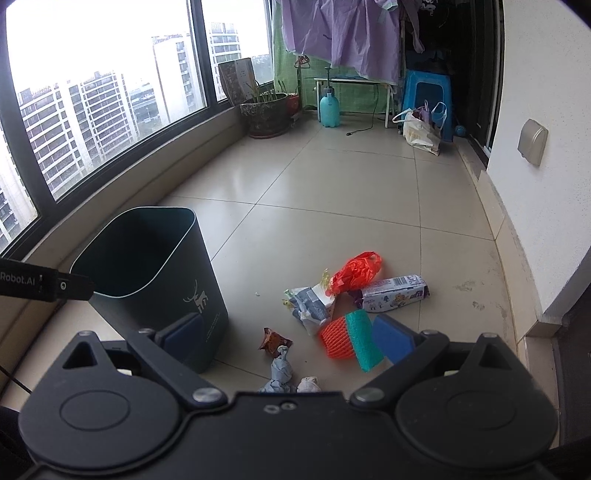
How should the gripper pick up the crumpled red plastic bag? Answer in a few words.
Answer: Pinch it gently, then lift
will need to grip the orange plastic bag at column 356, row 273, how wide is it
A rough figure will do.
Answer: 0.07 metres
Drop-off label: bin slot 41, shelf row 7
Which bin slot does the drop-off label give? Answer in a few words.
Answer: Bin slot 41
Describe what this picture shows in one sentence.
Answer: A gripper is held over a tiled balcony floor with a dark open bin on the left and a small pile of litter, including wrappers and a red plastic bag, in front of it.
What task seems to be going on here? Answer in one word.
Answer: Cleaning
